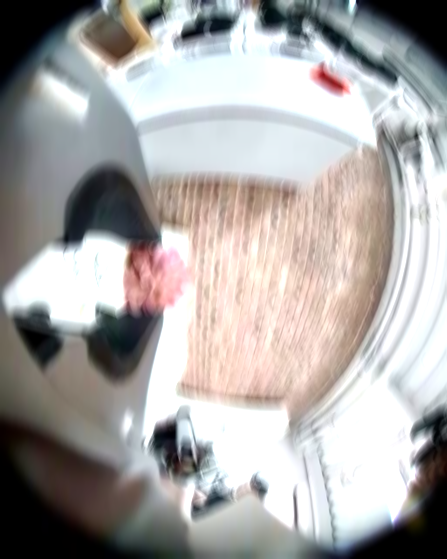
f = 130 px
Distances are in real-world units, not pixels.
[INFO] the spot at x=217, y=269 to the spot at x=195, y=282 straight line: 20.1 centimetres
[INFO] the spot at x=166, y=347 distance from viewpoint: 73.1 centimetres
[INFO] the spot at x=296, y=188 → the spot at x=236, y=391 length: 198.4 centimetres
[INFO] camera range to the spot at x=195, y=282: 96.3 centimetres
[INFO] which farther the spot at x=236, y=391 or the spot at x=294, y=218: the spot at x=236, y=391
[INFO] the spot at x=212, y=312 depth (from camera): 100.2 centimetres
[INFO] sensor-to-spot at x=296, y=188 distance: 73.0 centimetres
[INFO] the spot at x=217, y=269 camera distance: 92.1 centimetres
